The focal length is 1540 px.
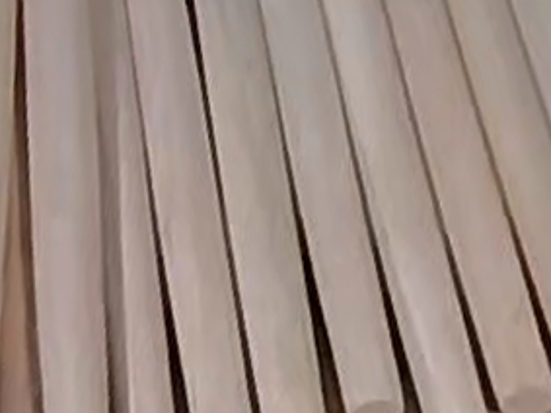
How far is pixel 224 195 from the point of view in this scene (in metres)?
0.553

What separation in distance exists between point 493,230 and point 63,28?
0.181 metres

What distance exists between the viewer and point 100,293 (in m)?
0.510

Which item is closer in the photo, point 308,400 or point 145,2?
point 308,400

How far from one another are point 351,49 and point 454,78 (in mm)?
43

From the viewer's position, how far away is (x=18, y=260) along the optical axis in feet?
1.690

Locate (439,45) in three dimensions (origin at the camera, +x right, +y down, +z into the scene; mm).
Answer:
(66, -65, 622)

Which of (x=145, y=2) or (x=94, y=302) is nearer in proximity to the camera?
(x=94, y=302)

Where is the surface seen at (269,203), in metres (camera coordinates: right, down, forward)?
(-0.002, -0.001, 0.552)

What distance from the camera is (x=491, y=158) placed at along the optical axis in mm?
605

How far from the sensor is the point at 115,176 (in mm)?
544

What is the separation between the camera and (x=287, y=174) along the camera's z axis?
56.8 cm

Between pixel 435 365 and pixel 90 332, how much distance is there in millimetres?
114

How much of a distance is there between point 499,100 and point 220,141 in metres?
0.116

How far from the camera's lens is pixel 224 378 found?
502 mm

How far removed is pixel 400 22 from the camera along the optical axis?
62.3 centimetres

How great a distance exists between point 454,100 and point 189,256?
145 millimetres

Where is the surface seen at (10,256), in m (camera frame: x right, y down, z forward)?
(-0.089, 0.017, 0.517)

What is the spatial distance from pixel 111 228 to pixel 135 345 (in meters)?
0.049

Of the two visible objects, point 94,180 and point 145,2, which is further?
point 145,2

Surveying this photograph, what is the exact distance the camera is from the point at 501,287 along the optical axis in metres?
0.584
